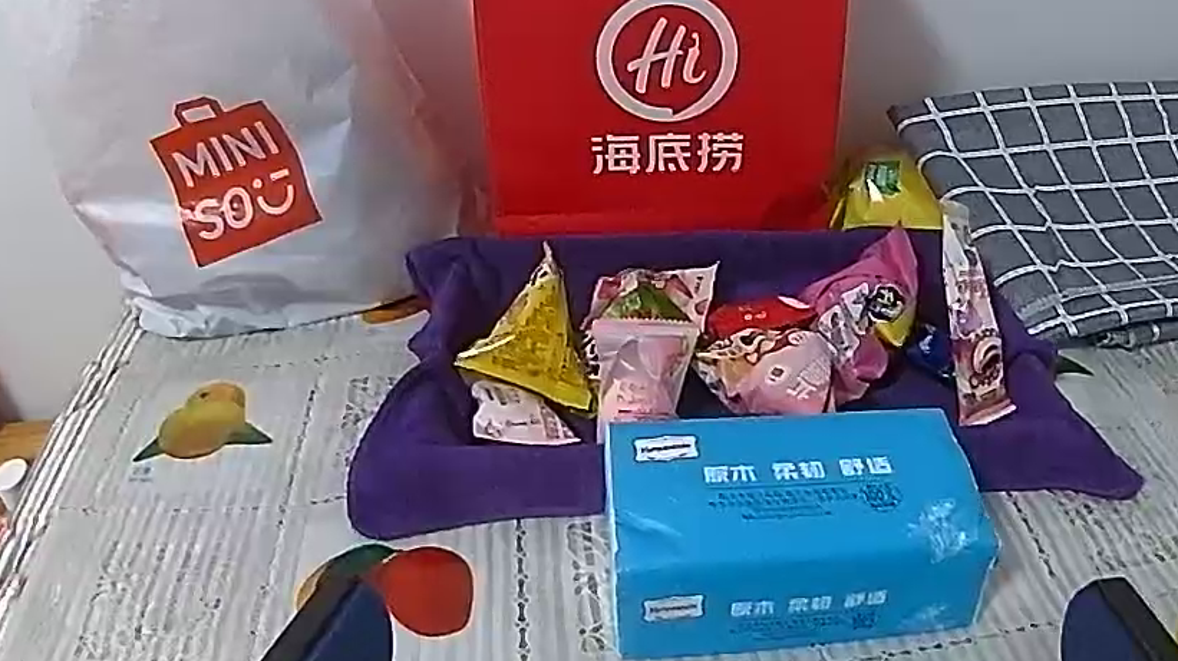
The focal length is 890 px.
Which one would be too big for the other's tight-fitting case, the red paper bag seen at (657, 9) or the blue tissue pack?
the red paper bag
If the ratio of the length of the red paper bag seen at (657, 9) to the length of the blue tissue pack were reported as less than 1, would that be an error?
yes
